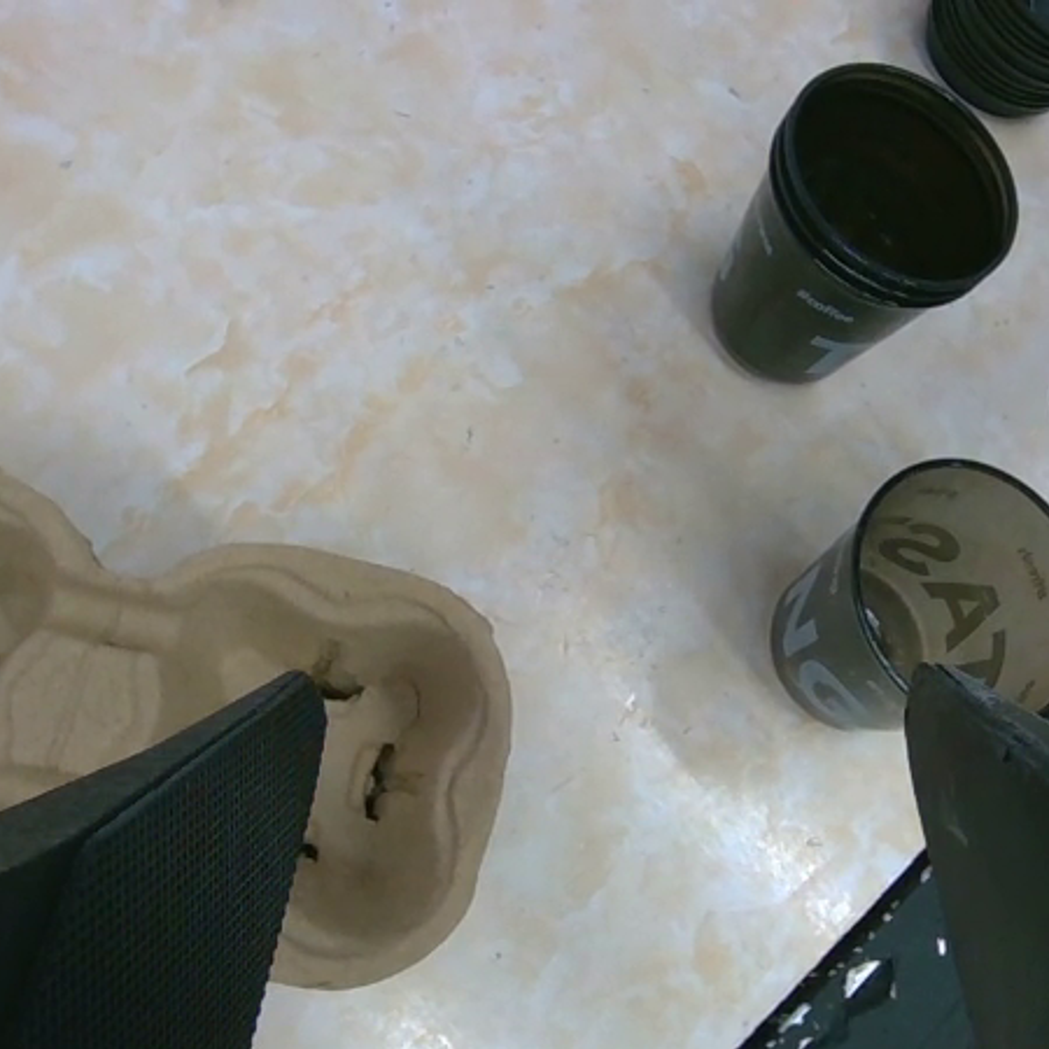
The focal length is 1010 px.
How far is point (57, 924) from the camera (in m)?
0.078
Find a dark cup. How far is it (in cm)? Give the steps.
Pixel: (875, 234)
Edges: (814, 381), (934, 88)
Apparent size = √((934 − 814)² + (381 − 88)²) = 317 px
True size ≈ 11.3 cm
Distance = focal length × true size / apparent size = 1010 × 11.3 / 317 = 36.0 cm
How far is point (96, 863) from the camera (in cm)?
8.4
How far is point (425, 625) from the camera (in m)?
0.272
